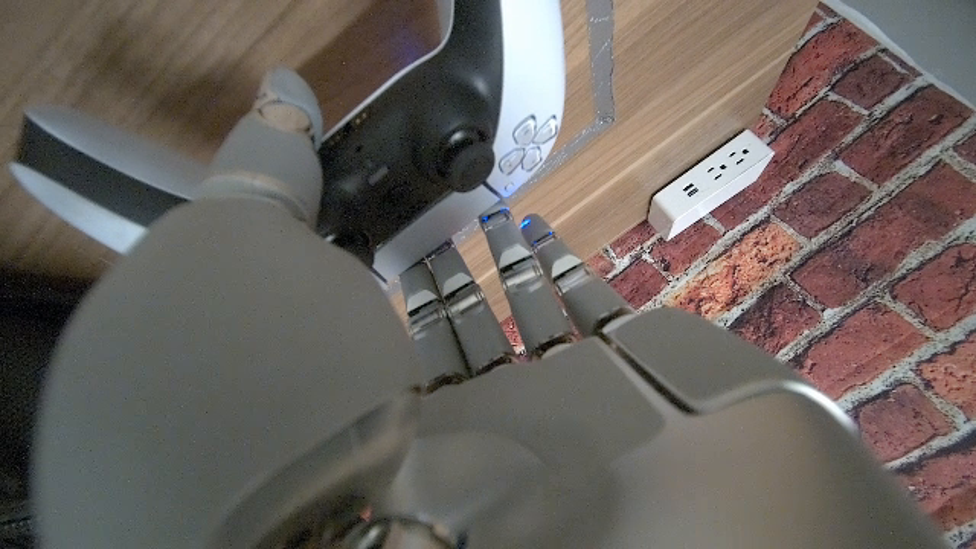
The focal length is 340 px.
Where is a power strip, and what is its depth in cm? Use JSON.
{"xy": [729, 168], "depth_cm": 44.6}
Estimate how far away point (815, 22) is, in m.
0.488
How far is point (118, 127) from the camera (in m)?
0.145
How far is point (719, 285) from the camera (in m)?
0.490
